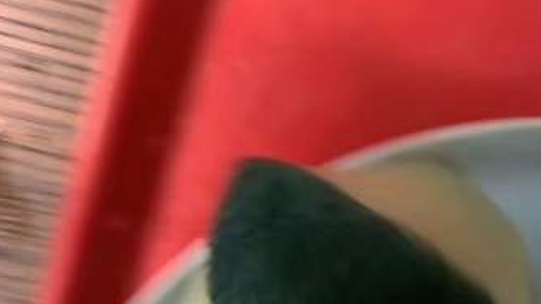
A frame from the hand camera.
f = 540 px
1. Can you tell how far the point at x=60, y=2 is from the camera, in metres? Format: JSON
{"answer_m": 0.107}
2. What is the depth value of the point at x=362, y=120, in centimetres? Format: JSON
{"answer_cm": 10.7}
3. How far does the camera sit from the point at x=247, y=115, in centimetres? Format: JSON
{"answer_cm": 10.6}
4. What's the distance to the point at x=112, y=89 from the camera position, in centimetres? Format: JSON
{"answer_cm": 9.3}
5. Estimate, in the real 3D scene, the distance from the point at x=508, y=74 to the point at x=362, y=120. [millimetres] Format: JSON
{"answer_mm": 32}
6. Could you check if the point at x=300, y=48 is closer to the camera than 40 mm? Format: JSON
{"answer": false}
